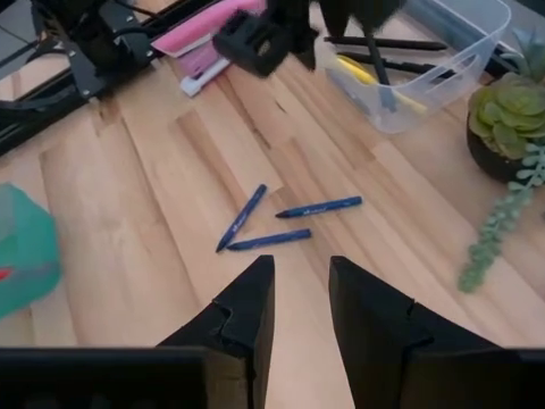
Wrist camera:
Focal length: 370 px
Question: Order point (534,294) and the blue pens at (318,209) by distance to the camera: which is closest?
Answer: point (534,294)

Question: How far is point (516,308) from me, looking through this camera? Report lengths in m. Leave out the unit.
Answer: 0.294

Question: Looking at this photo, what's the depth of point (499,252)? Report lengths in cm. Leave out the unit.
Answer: 31.3

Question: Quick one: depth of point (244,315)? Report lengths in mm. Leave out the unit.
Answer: 68

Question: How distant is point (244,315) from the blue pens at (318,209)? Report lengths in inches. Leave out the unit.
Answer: 12.2

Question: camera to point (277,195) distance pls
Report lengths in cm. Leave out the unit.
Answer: 39.6

